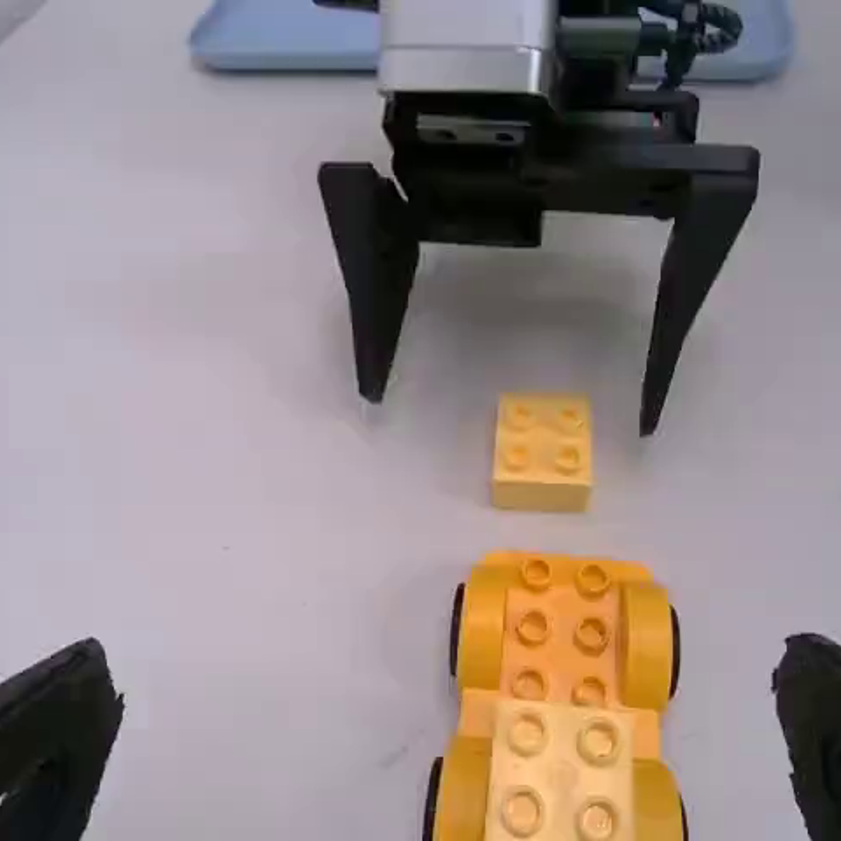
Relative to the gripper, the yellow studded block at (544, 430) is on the right.
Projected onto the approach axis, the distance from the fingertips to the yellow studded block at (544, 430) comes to 13.7 cm.
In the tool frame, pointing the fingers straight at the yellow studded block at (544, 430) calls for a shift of 3.3 cm to the right and 3.0 cm down.
